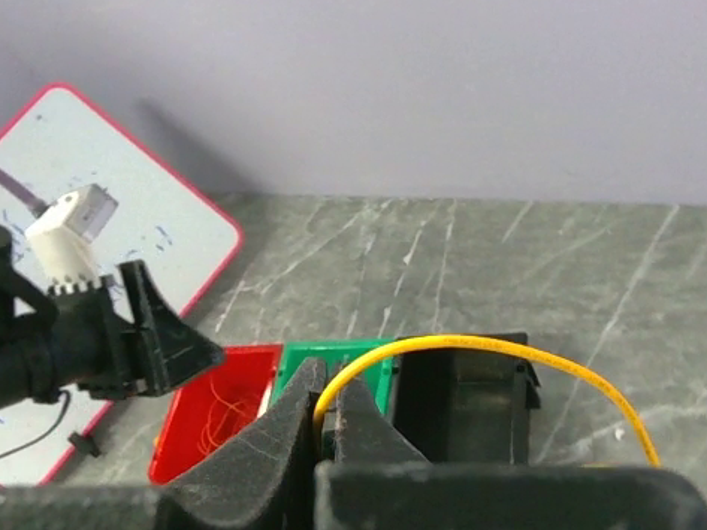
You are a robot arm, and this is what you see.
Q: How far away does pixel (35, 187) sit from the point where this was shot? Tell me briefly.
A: The camera is 77.0 cm from pixel (35, 187).
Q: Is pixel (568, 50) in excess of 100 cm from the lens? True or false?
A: false
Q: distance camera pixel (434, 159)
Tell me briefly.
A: It's roughly 74.9 cm from the lens.
